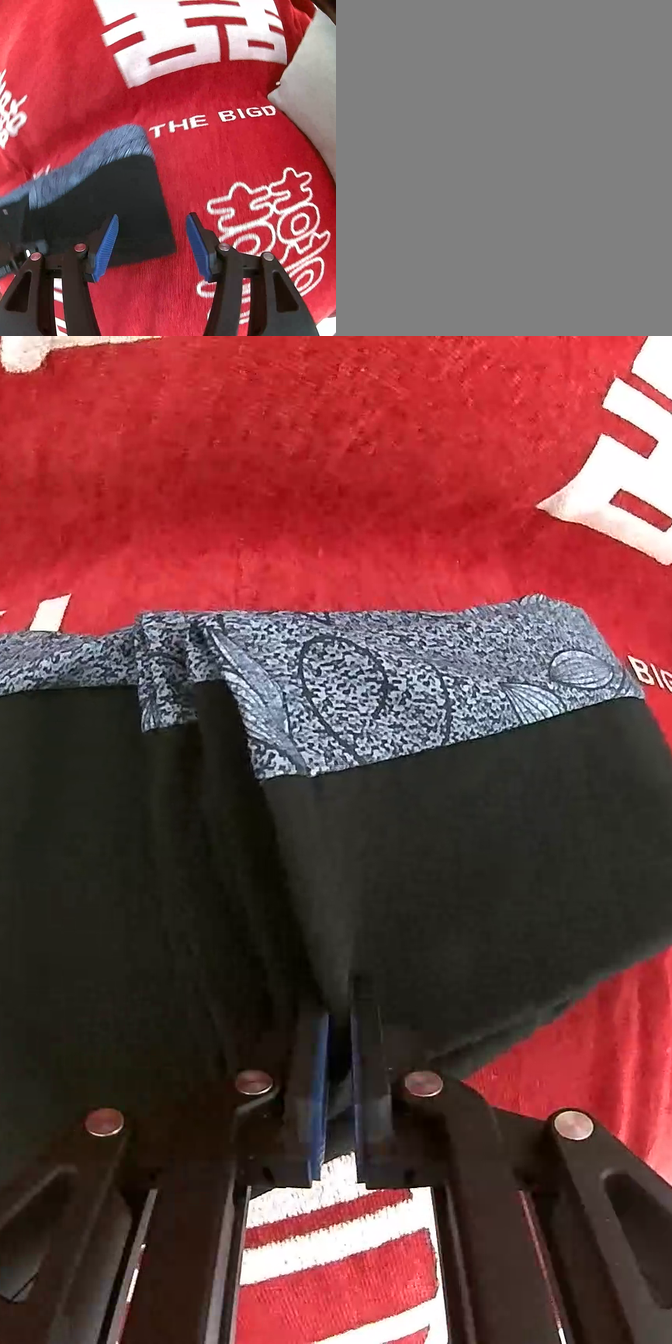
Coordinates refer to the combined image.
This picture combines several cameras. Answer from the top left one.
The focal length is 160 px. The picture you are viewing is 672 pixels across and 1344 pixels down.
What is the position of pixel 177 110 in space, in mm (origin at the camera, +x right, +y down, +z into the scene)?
(16, -95, 251)

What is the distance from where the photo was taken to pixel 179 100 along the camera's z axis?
0.840 feet

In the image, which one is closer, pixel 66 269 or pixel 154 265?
pixel 66 269

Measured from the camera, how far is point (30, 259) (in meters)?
0.049

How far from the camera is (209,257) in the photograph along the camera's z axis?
71mm

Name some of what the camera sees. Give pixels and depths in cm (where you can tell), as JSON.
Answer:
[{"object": "red blanket", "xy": [207, 168], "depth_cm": 19.0}, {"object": "pants", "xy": [130, 194]}]

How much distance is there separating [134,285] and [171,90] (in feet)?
0.939

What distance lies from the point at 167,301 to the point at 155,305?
0.048 feet

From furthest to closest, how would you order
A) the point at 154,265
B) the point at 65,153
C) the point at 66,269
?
1. the point at 65,153
2. the point at 154,265
3. the point at 66,269

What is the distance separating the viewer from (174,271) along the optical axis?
0.138 m

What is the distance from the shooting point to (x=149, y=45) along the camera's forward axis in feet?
0.578

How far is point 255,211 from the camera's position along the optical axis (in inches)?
5.98

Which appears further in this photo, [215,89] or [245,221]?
[215,89]

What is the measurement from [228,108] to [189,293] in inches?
10.10

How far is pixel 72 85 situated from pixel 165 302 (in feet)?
1.044

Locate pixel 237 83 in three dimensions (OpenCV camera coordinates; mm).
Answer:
(134, -158, 246)

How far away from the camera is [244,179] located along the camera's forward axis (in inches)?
6.82

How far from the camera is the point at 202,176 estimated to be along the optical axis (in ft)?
0.609
